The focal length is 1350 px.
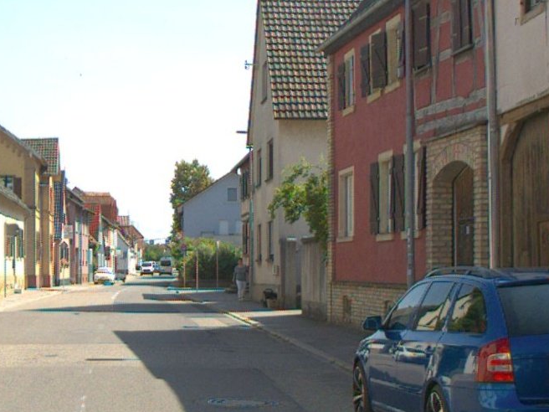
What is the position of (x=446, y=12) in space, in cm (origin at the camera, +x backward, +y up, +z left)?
(-2344, 310, -285)

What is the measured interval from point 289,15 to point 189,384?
32582 millimetres

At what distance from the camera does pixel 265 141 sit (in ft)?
159

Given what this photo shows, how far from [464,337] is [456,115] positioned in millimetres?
13472

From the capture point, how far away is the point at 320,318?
106 ft

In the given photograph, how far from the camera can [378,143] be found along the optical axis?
28185 millimetres

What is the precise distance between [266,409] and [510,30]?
8.52 m

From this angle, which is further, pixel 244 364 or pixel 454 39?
pixel 454 39

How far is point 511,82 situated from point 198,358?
5987mm

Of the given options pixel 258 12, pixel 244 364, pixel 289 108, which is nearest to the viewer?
pixel 244 364

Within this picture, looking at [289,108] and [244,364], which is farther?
[289,108]

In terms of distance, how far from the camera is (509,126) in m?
20.4

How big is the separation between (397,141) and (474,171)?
4.21m

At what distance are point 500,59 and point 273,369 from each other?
18.6 feet

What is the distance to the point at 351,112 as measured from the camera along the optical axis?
30.9 m

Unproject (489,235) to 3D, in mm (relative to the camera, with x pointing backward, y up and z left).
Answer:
(-20801, -436, -3184)

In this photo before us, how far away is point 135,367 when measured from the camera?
18914 millimetres

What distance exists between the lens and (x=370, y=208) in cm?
2905

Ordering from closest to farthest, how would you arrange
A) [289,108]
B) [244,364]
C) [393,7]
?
[244,364]
[393,7]
[289,108]

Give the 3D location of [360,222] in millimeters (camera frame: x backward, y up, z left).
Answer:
(-29923, -348, -1843)

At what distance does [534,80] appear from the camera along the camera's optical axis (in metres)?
19.3

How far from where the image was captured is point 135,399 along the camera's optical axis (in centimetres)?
1441

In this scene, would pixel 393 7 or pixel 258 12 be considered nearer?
pixel 393 7
